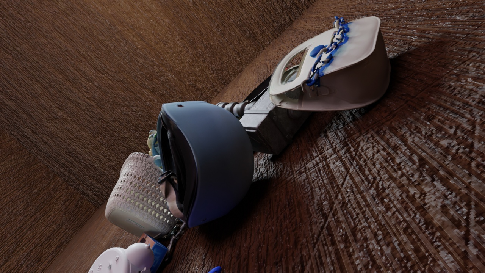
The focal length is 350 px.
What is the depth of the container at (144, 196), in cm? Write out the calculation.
Endpoints: (138, 152), (138, 236)
Physical size ≈ 20.0 cm
Apparent size = 236 - 152 = 84 px
Depth = focal length · physical size / apparent size = 350 · 20.0 / 84 = 83.3 cm
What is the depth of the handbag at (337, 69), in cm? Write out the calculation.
Endpoints: (271, 76), (390, 75)
Physical size ≈ 19.8 cm
Apparent size = √((390 - 271)² + (76 - 75)²) = 119 px
Depth = focal length · physical size / apparent size = 350 · 19.8 / 119 = 58.2 cm
